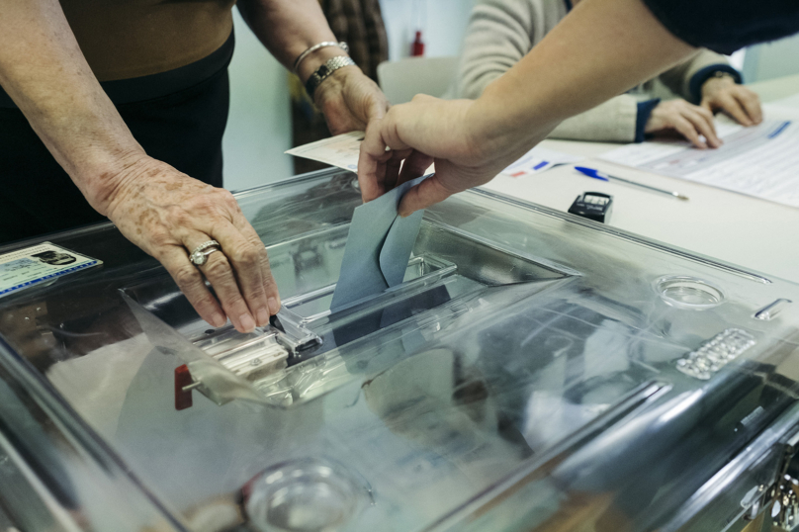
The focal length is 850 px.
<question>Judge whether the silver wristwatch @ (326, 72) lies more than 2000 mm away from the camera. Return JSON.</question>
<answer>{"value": false}</answer>
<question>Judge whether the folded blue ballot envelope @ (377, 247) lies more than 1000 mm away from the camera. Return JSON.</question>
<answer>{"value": false}</answer>
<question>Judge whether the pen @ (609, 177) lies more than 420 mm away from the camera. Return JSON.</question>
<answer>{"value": true}</answer>
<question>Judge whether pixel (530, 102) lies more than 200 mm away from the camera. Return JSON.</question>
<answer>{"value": true}</answer>
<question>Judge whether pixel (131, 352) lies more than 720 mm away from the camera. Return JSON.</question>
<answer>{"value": false}</answer>
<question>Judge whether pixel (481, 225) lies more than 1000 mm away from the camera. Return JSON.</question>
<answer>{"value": false}</answer>
